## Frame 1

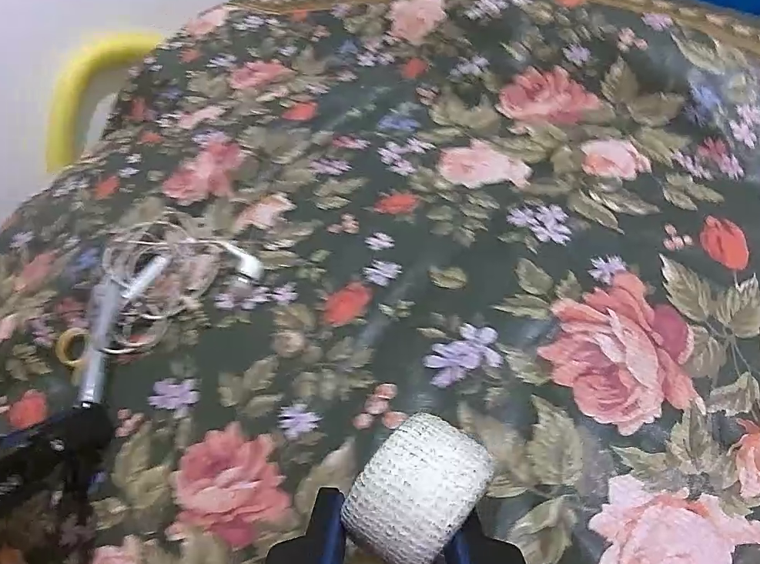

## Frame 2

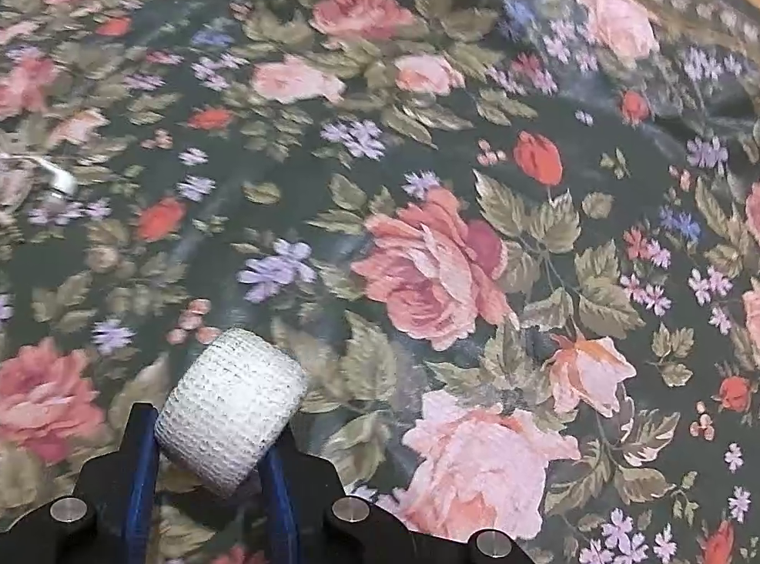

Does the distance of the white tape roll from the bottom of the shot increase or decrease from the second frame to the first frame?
decrease
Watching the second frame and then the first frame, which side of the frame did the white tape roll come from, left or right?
left
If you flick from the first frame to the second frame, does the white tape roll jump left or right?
left
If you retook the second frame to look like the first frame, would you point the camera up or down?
up
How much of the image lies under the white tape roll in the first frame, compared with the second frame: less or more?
less
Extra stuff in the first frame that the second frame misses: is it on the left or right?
left
